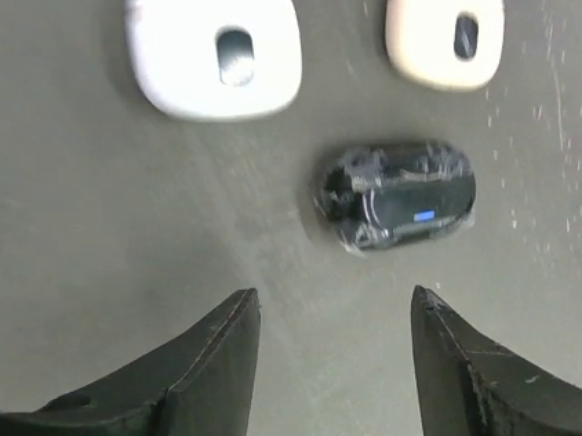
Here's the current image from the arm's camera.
Current distance from fingertips to the white charging case @ (x=182, y=4)? A rough figure will do. Don't use digits.
ninety-five millimetres
